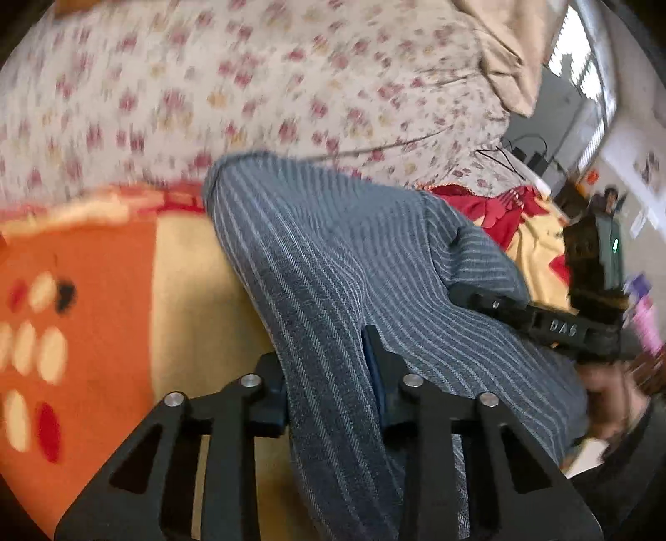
Operator: What depth would a depth sensor at the camera report for the spot at [146, 252]? Round it.
Robot: 17 centimetres
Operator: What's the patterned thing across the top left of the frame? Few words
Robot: White fabric with small flowers
Operator: What depth does the camera see the floral duvet near [250, 83] at? Round it.
Robot: 26 centimetres
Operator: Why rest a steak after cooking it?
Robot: Resting helps the meat hold on to its juices when you cut it.
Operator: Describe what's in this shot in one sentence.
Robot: Black gripper jaws are holding a blue-grey striped cloth over a bed with colourful bedding, and a second gripper marked P04 is on the right with a person's hand behind it.
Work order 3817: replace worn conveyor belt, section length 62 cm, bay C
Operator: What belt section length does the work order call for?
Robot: The work order calls for a 62 cm section.
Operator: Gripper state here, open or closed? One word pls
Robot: Closed
Operator: In terms of distance from the camera, does the spot at [217, 91] exceed the spot at [208, 350]? Yes or no?
Robot: yes
